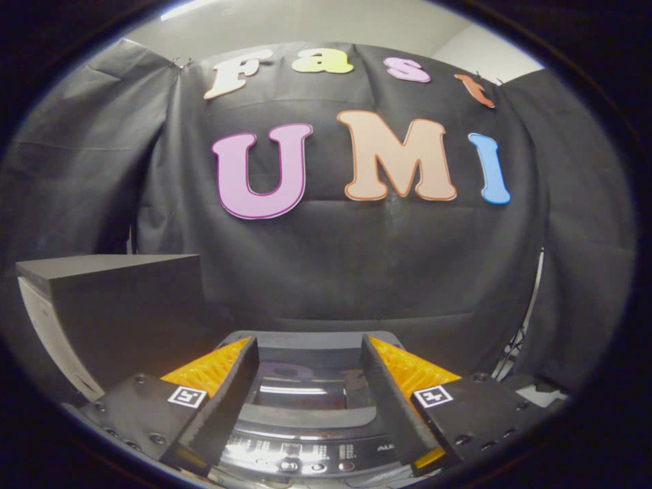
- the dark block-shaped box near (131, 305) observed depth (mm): 173
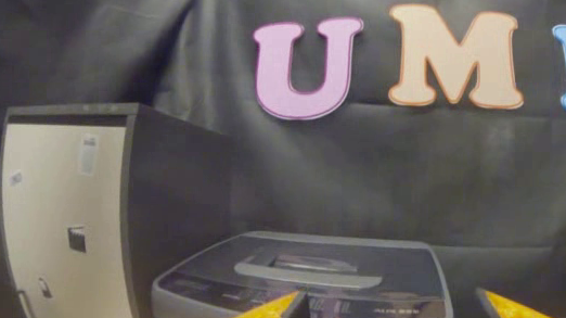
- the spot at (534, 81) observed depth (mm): 684
